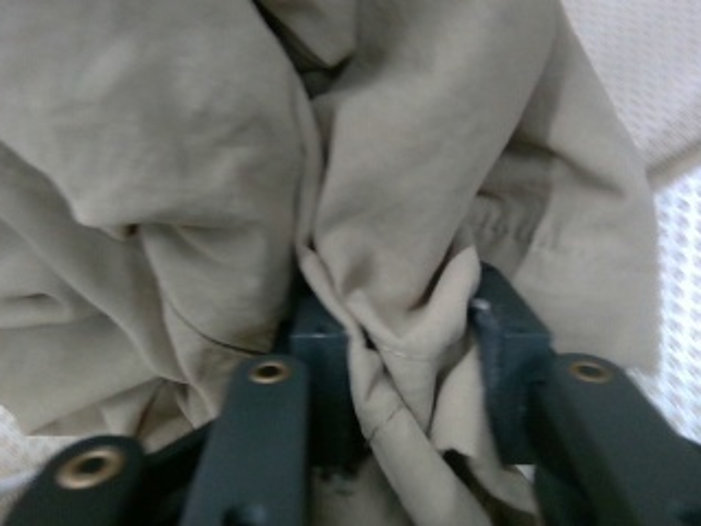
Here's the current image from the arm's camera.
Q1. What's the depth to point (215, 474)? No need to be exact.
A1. Maybe 0.05 m.

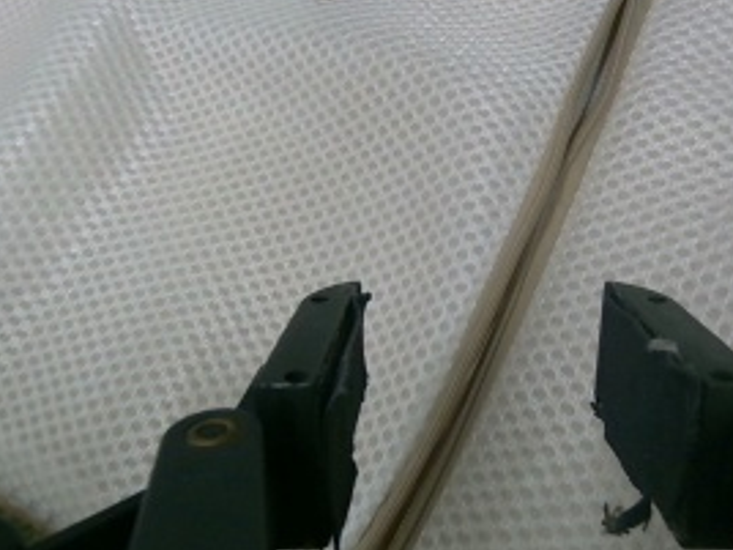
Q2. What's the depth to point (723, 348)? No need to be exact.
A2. Maybe 0.08 m.

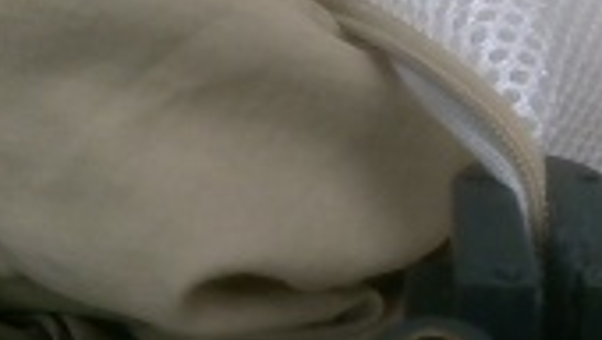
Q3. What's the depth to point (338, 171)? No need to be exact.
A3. Maybe 0.11 m.

